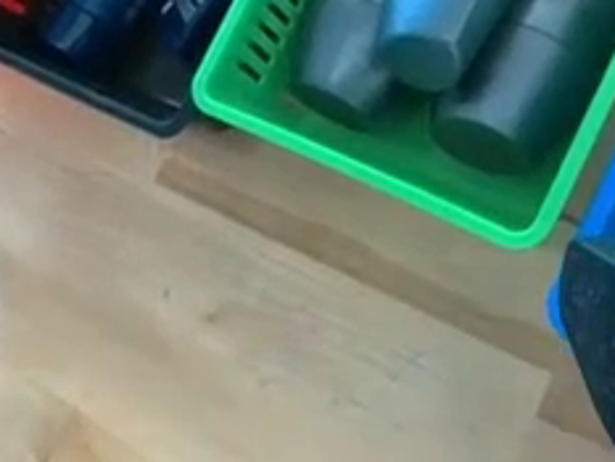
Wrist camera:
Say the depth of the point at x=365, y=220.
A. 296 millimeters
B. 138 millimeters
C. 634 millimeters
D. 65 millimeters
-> A. 296 millimeters
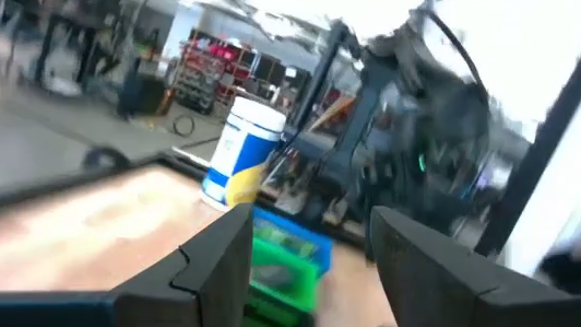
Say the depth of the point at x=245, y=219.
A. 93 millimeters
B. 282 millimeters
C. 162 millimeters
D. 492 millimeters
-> A. 93 millimeters
